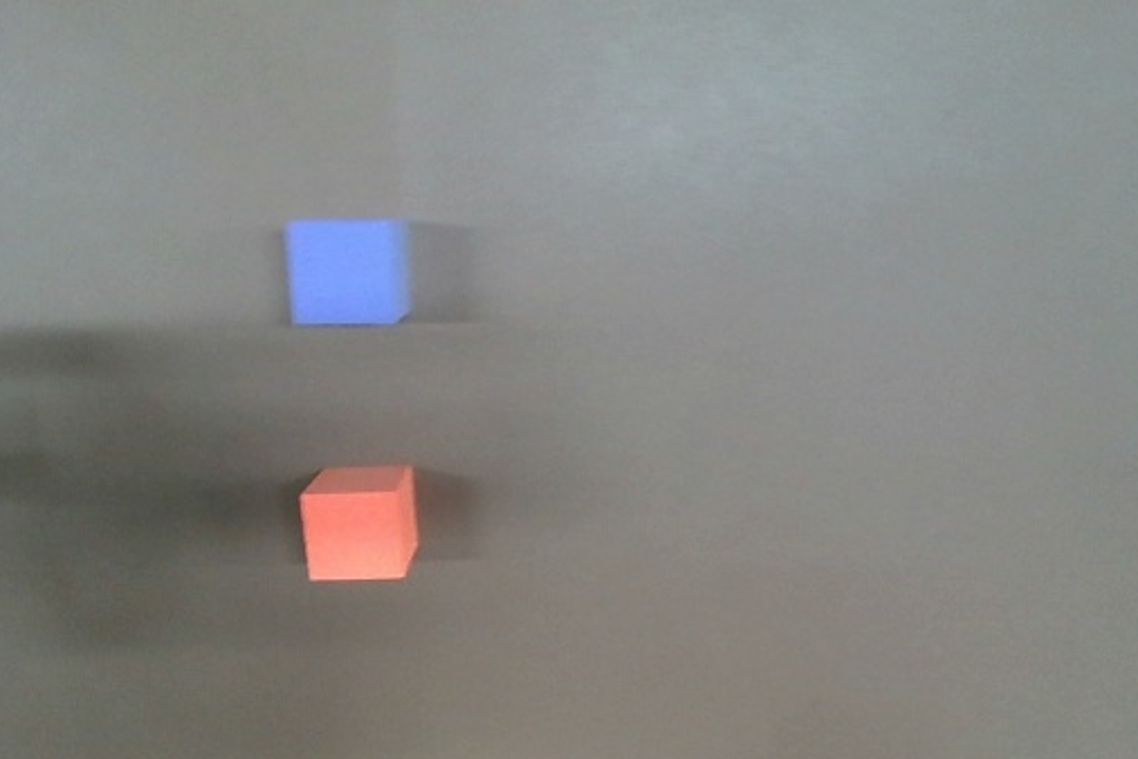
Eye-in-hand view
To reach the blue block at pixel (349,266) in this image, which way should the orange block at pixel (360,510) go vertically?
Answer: Up.
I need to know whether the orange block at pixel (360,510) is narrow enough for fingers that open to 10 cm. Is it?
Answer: Yep.
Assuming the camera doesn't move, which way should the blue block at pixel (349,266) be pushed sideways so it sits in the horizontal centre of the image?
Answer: Right.
